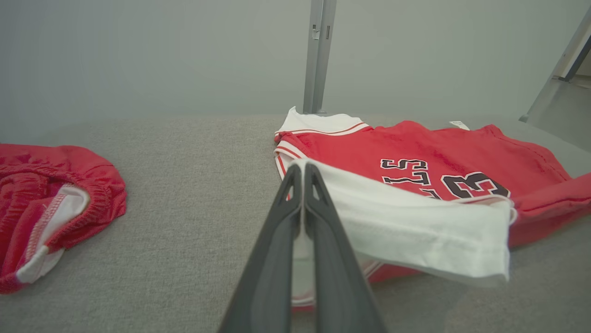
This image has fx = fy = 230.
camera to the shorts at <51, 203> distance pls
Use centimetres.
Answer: 16.6 centimetres
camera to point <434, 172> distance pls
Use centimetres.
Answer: 29.0 centimetres
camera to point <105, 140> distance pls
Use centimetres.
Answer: 32.6 centimetres
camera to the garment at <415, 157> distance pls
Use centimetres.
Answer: 31.7 centimetres
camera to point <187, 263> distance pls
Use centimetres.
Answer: 18.1 centimetres
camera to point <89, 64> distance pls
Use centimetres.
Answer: 57.4 centimetres
